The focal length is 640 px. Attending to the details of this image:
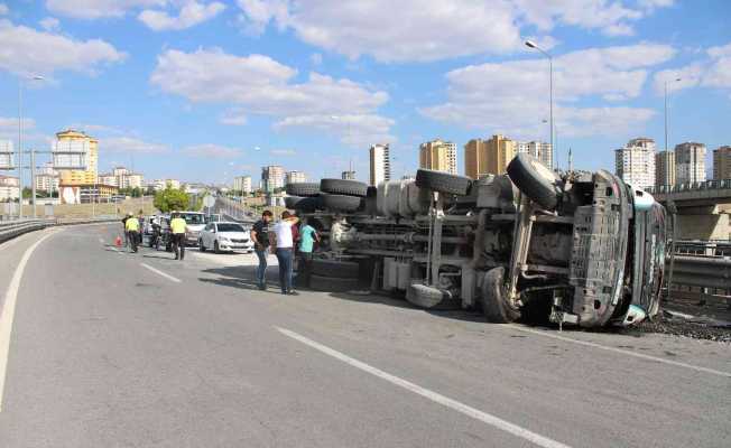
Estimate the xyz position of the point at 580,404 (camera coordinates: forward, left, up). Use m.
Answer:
(5.21, -1.75, -1.48)

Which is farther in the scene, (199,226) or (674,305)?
(199,226)

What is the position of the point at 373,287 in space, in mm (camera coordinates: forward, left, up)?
(12859, -169, -1273)

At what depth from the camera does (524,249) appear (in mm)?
9297

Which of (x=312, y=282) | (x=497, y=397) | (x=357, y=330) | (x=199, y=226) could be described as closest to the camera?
(x=497, y=397)

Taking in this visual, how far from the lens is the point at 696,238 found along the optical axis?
183 ft

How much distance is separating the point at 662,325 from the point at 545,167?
2.83 m

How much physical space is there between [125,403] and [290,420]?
1456 mm

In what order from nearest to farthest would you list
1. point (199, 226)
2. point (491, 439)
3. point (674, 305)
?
point (491, 439)
point (674, 305)
point (199, 226)

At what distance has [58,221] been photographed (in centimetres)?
7188

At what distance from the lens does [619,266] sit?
27.6 feet

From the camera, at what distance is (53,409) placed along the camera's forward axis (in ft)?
16.6

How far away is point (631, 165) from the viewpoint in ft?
197

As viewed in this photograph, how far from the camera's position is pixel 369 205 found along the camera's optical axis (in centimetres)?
1337

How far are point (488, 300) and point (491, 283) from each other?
0.25 m

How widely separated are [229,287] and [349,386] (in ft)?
27.1

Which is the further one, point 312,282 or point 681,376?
point 312,282

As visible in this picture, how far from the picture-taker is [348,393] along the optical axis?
17.9ft

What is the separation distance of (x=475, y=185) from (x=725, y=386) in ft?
18.2

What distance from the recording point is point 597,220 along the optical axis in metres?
8.58

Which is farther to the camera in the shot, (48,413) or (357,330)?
(357,330)

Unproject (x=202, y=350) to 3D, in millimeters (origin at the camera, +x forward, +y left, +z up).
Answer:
(7133, 1818, -1406)

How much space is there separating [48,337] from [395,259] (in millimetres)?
6280
